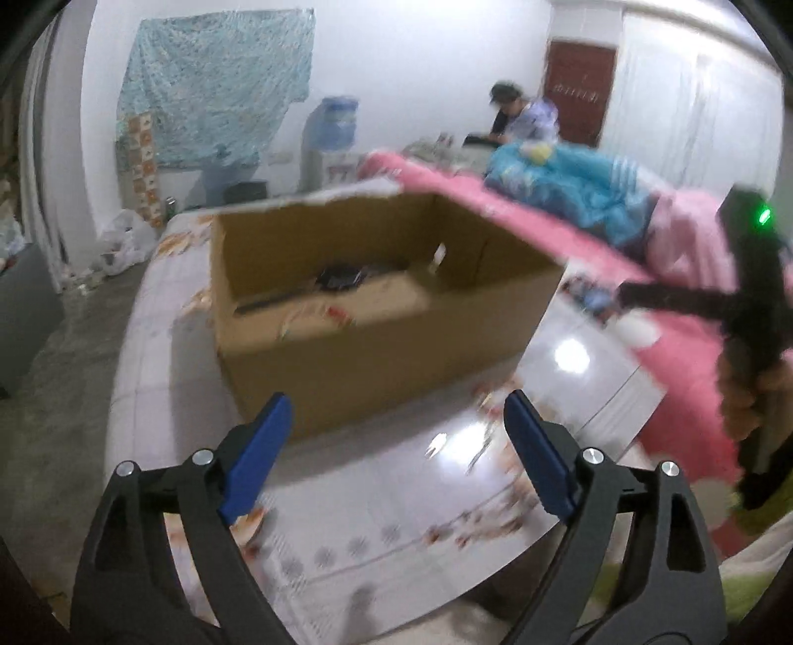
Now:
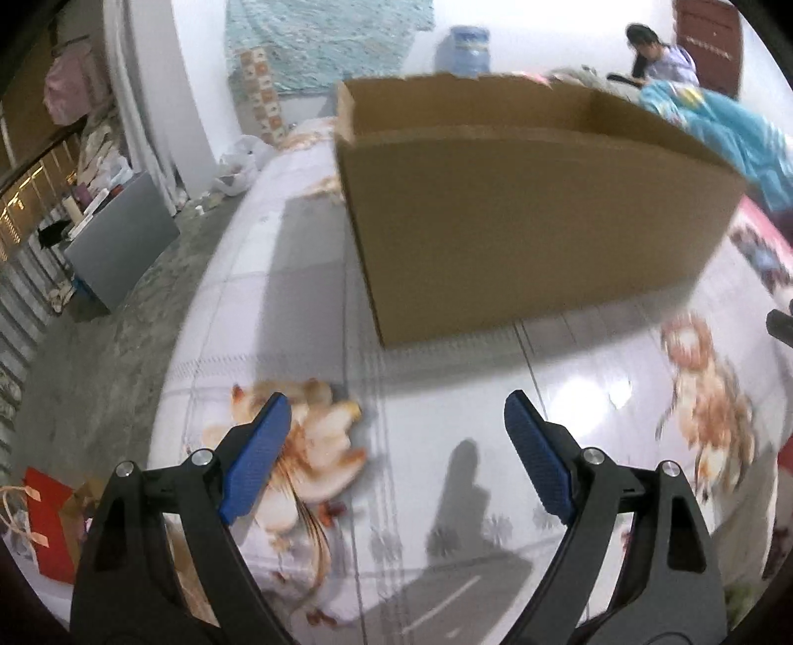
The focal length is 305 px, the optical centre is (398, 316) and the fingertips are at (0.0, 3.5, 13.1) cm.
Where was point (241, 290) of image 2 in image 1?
[149, 402]
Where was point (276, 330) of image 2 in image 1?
[182, 437]
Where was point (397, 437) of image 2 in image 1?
[280, 500]
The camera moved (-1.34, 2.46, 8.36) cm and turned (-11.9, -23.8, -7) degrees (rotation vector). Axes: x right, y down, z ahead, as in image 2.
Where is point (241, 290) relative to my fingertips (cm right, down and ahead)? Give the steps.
In image 1: (149, 402)
Lens distortion: too large to triangulate
Estimated depth ≈ 20.7 cm
Right of the camera ≈ -11.9 cm
Down from the camera ≈ -2.0 cm
From the fingertips = (right, down, depth) - fingertips = (-11.9, -2.0, 20.7) - (0.0, 3.5, 13.1) = (-11.9, -5.5, 7.6) cm
Between the fingers? no
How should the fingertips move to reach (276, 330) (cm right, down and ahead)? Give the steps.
In image 1: (182, 437)
Lens distortion: too large to triangulate
Estimated depth ≈ 18.1 cm
Right of the camera ≈ -7.7 cm
Down from the camera ≈ 0.9 cm
From the fingertips = (right, down, depth) - fingertips = (-7.7, 0.9, 18.1) - (0.0, 3.5, 13.1) = (-7.7, -2.6, 5.0) cm
Between the fingers? no
